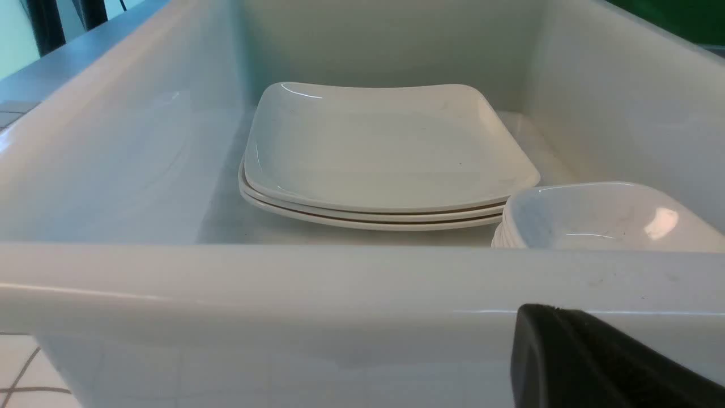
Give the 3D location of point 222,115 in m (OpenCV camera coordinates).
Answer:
(-0.134, -0.090, 0.486)

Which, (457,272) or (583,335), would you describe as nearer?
(583,335)

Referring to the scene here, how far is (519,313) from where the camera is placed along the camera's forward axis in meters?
0.11

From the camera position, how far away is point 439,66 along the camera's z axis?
58.5 cm

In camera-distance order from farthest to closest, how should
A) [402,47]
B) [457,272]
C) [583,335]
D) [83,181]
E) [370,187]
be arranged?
1. [402,47]
2. [370,187]
3. [83,181]
4. [457,272]
5. [583,335]

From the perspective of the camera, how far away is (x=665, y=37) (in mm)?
371

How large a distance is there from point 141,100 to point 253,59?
294 mm

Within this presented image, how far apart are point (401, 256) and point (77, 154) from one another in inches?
6.78

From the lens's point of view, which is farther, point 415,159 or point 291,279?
point 415,159

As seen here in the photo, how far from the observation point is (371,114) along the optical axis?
0.52 metres

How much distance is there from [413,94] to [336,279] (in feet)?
1.45

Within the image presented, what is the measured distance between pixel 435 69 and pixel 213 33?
24.8 cm

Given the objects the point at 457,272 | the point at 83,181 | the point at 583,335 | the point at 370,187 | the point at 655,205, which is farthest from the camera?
the point at 370,187

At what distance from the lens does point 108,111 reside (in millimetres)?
263

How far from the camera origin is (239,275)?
0.422 feet

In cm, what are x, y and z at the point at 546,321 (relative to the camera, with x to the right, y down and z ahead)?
(3.7, 2.3, 10.4)

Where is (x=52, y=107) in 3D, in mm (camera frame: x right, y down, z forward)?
(-138, -45, 228)

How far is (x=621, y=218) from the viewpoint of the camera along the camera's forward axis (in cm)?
32.4

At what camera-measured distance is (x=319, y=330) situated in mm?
123

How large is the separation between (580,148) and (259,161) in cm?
28.6

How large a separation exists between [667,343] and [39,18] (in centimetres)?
101.1

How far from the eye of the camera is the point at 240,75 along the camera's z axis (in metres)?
0.56

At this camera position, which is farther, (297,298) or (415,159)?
(415,159)
